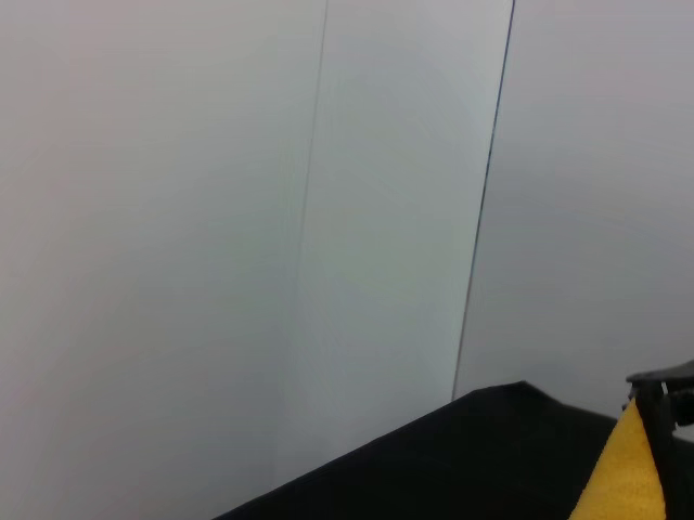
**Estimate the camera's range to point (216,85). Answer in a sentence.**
Its depth is about 48.6 cm.

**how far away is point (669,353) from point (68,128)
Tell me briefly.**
Close to 73.9 cm.

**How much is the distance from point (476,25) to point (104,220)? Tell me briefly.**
Around 55.7 cm.

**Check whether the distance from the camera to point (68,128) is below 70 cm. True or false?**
True.

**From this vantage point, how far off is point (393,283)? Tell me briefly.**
73.0 cm or so.

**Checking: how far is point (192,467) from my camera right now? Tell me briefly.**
About 51.0 cm from the camera.

